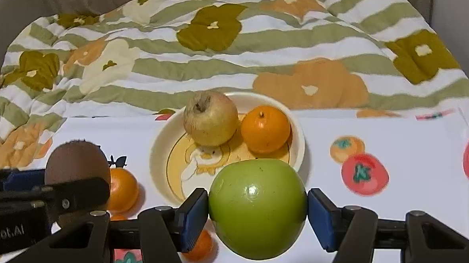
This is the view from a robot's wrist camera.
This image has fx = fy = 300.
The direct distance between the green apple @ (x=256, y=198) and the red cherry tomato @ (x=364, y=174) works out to 258 millimetres.
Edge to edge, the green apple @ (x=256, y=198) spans 45 millimetres.
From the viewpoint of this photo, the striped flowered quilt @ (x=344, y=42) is 794 millimetres away.
